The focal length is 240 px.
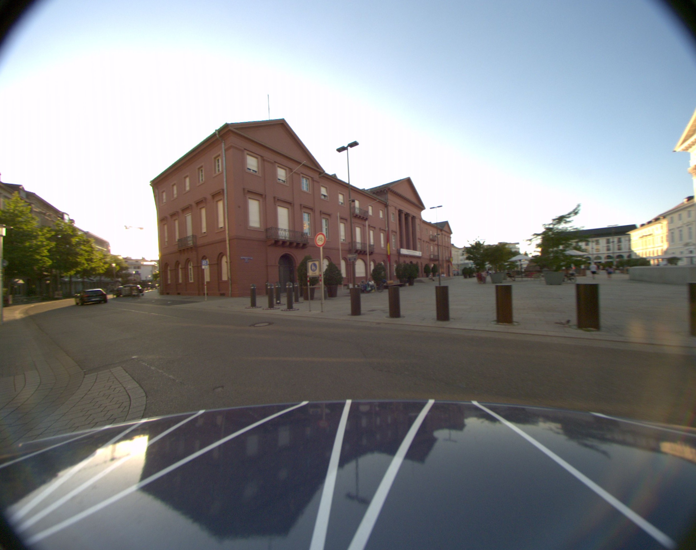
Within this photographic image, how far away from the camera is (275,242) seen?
2337 centimetres

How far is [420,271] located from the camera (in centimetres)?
5488

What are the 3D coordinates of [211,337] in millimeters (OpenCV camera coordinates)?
(-4144, 1780, 7338)

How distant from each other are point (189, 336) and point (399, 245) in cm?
5292

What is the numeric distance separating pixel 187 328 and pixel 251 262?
13133 millimetres

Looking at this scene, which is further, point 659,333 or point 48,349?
point 48,349

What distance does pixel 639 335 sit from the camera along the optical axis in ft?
17.3

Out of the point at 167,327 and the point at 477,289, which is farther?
the point at 477,289

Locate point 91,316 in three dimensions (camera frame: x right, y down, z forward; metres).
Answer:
(-15.03, 2.28, 14.28)

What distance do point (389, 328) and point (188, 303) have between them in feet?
56.3

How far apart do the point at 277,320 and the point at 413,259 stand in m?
45.5

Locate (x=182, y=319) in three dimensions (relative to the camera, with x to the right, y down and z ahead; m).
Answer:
(-7.53, 1.89, 11.03)

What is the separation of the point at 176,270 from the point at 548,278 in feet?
122

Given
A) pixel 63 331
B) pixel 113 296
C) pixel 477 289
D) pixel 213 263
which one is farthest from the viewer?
pixel 113 296

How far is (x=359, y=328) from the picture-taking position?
296 inches

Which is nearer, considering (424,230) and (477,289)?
(477,289)

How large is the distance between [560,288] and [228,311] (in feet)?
71.4

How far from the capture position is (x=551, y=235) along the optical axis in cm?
1889

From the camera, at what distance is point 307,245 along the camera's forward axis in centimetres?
2592

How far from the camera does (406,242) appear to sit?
56.0 m

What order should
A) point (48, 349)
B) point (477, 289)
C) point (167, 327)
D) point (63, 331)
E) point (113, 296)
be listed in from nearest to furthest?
point (48, 349)
point (167, 327)
point (63, 331)
point (477, 289)
point (113, 296)

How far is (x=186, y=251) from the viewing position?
25432mm

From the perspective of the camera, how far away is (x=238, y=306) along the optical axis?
15.1 m
